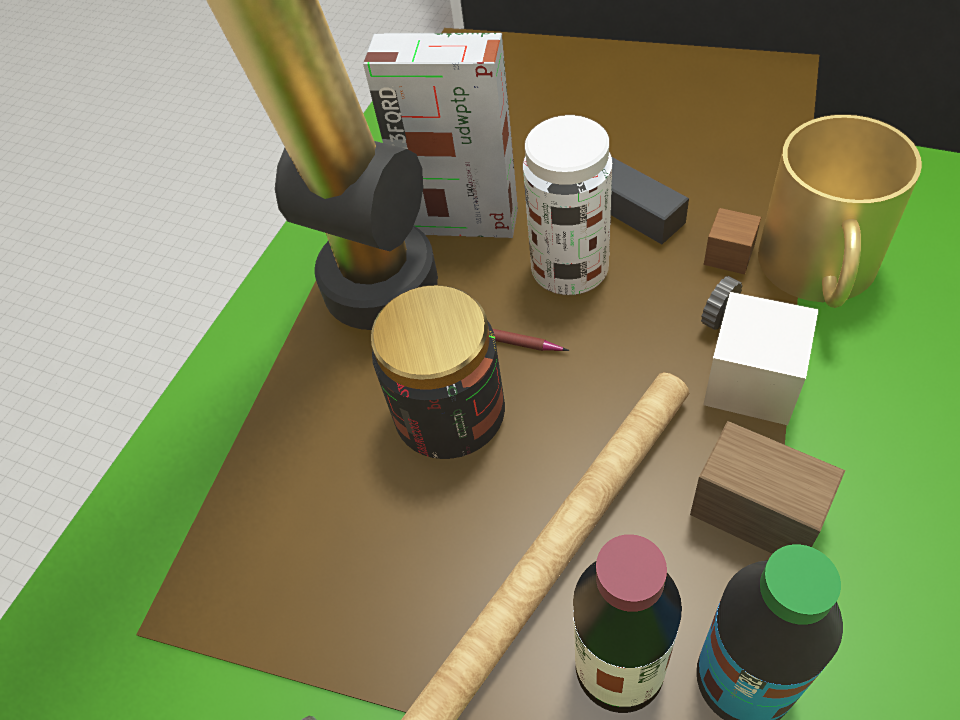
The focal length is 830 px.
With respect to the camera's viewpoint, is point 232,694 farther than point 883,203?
No

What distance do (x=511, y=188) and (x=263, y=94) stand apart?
23.7 centimetres

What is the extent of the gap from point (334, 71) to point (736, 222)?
321 mm

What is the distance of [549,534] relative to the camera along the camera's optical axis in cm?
50.4

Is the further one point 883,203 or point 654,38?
point 654,38

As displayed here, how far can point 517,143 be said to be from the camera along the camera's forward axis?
0.752 metres

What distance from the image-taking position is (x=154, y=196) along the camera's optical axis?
2027mm

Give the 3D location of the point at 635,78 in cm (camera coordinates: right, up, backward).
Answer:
(14.8, 26.8, -78.9)

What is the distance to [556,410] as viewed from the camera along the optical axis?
1.916 ft

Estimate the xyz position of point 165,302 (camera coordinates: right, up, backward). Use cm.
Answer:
(-69.0, 12.6, -181.8)

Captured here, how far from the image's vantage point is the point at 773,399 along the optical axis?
541mm

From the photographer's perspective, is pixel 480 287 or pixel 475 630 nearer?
pixel 475 630

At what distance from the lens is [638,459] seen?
0.535m

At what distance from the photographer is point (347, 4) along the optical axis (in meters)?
2.436

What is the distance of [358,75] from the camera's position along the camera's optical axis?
2.228 m

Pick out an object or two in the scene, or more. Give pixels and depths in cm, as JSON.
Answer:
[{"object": "bottle", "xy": [771, 635], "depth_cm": 35.8}]

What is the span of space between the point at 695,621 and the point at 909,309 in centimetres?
29.1

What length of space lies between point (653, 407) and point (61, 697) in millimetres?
411
